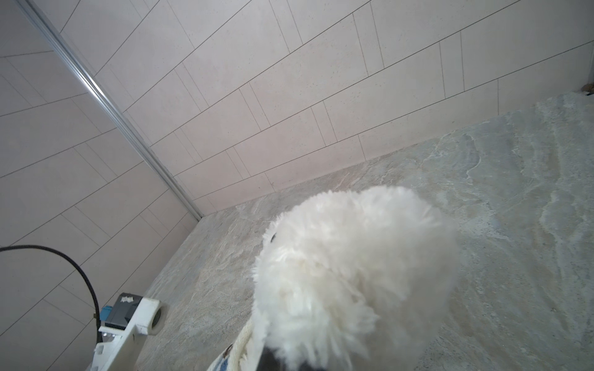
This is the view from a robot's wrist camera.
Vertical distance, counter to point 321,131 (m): 0.12
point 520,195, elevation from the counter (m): 0.00
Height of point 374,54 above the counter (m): 0.23
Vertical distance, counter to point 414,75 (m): 0.15
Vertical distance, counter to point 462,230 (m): 0.00
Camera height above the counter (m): 0.30
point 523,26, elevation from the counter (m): 0.15
